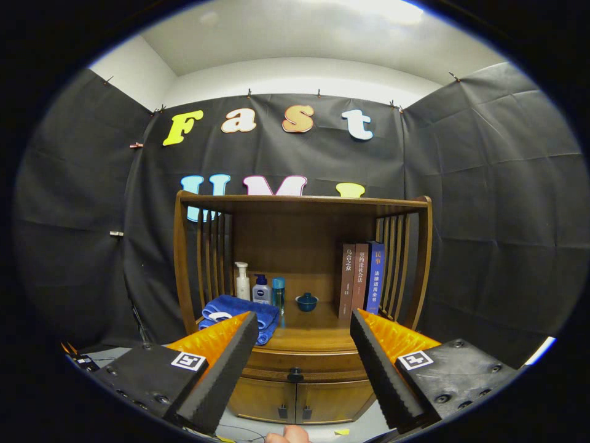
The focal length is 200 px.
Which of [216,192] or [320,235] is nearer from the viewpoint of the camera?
[320,235]

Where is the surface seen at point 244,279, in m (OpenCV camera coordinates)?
(-0.155, 0.199, 0.573)

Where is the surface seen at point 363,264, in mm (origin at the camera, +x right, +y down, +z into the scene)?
(187, 134, 517)

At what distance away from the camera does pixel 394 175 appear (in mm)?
1047

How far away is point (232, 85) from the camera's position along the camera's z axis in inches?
44.88

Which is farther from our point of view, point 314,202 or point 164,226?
point 164,226

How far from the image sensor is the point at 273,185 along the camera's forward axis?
3.424ft

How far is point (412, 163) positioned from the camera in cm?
102.1

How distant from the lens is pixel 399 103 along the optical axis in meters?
1.123

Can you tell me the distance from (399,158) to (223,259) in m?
1.149

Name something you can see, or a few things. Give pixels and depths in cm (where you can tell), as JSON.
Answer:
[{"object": "white pump bottle", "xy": [242, 282], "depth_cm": 56.8}, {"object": "folded blue towel", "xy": [236, 311]}, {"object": "wooden cabinet", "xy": [301, 344], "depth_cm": 37.9}, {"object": "small dark knob", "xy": [295, 374], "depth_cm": 33.0}, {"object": "small blue bowl", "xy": [306, 301], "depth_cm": 57.3}]

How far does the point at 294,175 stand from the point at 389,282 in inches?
30.32

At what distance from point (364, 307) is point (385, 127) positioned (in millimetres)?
1221

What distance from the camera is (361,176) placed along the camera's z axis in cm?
104.3

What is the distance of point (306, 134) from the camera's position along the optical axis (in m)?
1.076

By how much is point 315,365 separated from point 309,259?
410mm

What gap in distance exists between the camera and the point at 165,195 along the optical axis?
1.032 m

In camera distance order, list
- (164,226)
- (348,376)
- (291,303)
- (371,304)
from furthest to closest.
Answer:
(164,226), (291,303), (371,304), (348,376)
